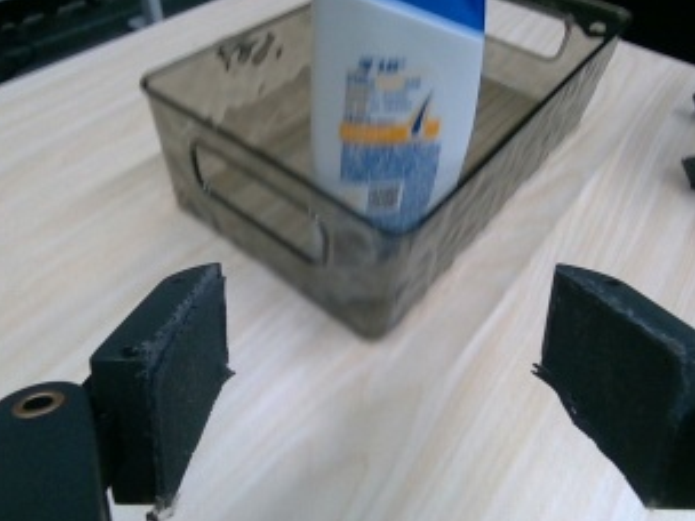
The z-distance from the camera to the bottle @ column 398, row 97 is 159mm.
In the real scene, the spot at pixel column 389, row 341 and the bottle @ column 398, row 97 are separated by 120mm, point to point.
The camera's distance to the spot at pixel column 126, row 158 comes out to 311mm.
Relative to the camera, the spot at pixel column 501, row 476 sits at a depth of 201mm.
